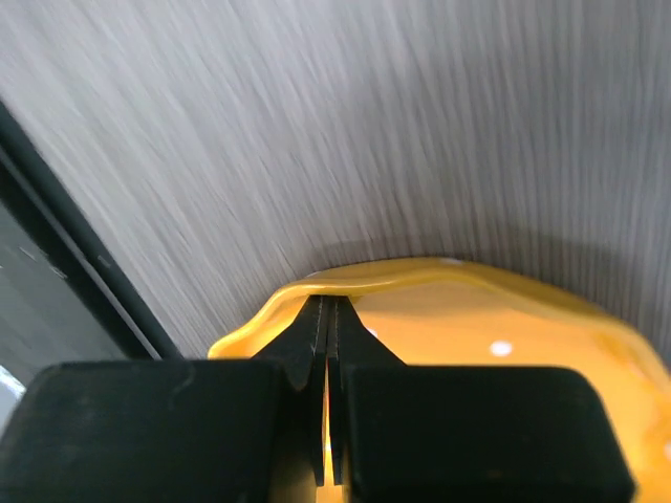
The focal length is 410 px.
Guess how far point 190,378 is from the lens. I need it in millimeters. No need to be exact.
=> 34
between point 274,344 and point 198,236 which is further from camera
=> point 198,236
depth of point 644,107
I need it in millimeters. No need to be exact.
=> 100
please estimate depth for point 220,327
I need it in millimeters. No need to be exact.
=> 193
